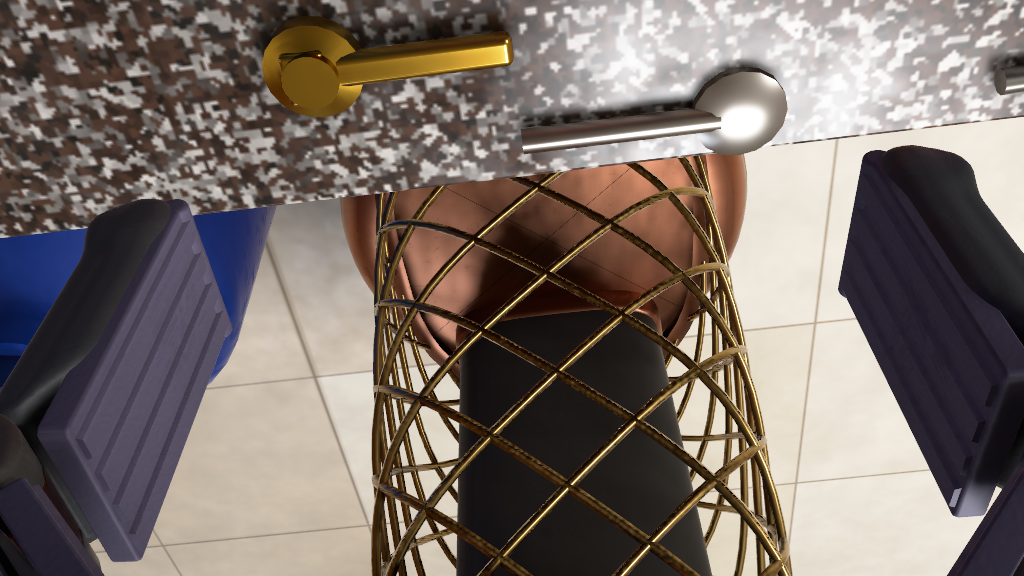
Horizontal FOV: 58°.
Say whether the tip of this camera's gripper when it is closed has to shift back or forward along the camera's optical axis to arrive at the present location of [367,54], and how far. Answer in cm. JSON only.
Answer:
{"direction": "forward", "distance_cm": 19.0}

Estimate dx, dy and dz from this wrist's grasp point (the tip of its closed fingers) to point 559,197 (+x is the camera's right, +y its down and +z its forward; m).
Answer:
(0.046, -0.086, 0.807)

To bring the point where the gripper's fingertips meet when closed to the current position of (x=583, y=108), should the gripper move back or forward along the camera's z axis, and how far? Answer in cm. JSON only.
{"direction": "forward", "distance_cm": 21.8}

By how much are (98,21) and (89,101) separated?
0.033 meters

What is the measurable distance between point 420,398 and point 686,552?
1.173ft

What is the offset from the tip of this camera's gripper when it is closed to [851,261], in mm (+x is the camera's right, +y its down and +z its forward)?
(47, 2, -2)

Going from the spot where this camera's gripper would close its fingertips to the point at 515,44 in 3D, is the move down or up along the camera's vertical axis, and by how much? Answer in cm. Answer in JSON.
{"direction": "up", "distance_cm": 8.2}

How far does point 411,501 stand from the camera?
799mm

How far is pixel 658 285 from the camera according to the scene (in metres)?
0.883

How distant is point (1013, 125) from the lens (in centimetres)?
139.4

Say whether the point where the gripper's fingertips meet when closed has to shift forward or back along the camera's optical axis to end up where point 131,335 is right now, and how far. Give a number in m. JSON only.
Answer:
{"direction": "back", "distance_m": 0.024}

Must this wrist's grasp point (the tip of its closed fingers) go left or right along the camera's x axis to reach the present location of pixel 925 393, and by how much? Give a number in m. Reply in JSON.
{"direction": "right", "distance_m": 0.048}

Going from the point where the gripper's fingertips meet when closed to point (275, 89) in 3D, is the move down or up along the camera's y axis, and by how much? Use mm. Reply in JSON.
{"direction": "up", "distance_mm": 65}

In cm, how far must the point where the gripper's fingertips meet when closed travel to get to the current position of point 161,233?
5.0

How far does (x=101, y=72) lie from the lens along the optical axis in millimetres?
339

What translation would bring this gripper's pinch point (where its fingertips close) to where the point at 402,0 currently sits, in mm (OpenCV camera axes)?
(-40, -94, 188)

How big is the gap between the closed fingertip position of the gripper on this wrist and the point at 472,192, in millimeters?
1074

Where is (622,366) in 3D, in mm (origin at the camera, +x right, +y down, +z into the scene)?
(143, 102, 1206)

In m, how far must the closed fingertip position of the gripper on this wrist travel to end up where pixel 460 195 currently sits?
1.077

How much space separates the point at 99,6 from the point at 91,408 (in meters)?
0.265
